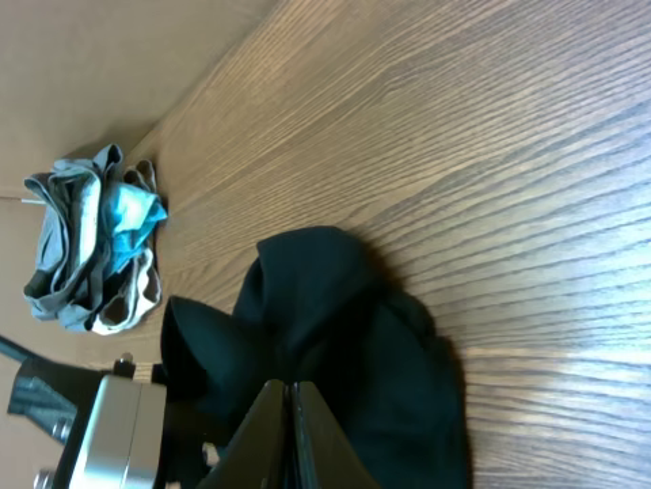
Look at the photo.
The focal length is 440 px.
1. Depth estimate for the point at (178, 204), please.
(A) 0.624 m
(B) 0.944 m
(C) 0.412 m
(A) 0.624 m
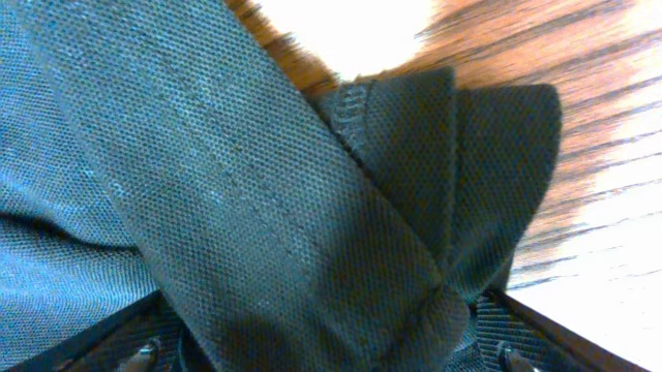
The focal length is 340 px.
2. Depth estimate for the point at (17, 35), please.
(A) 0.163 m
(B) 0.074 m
(B) 0.074 m
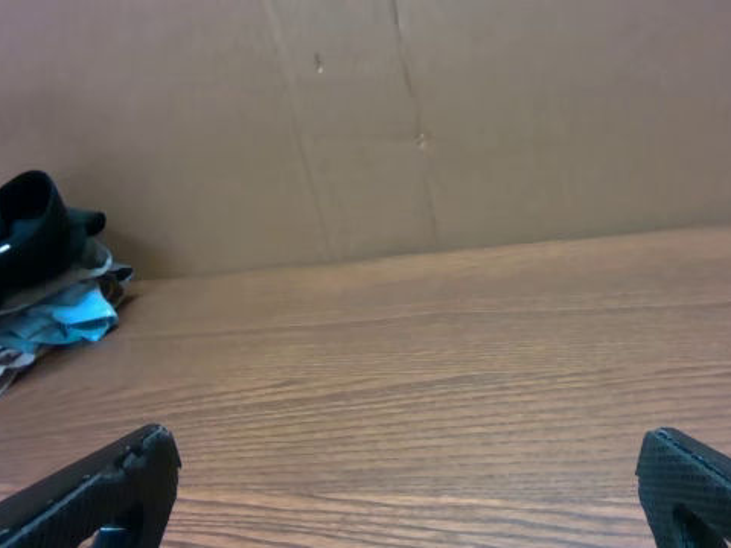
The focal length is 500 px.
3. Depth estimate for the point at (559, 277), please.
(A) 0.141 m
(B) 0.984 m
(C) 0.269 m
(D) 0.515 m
(D) 0.515 m
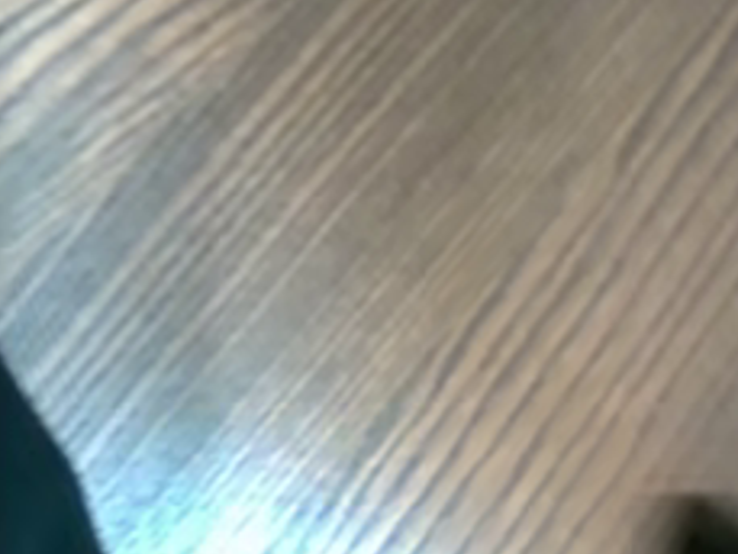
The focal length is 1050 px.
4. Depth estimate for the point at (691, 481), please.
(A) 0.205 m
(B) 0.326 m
(B) 0.326 m
